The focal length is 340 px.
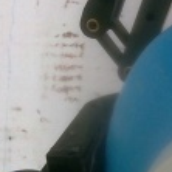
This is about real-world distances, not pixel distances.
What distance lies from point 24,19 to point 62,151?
319mm

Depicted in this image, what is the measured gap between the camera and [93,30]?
134 mm

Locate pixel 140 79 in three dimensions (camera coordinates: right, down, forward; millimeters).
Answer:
(12, -1, 77)

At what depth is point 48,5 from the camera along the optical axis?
0.37 metres

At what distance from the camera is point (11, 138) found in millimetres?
386

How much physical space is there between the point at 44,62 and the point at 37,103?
4.3cm

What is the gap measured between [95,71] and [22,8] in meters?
0.10

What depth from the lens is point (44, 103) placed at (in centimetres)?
37.5

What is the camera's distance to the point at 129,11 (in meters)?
0.35

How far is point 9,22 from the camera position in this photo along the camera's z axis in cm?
38.4

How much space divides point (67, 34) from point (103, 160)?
29.3 cm

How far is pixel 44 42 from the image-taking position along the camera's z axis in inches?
14.73

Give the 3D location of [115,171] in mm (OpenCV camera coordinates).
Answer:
(7, 19, 76)

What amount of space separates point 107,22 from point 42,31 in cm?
25.0

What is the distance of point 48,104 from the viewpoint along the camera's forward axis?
0.37 m

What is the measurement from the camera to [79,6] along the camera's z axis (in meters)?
0.36

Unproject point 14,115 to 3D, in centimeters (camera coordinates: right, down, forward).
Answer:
(-7.1, 3.1, 38.4)
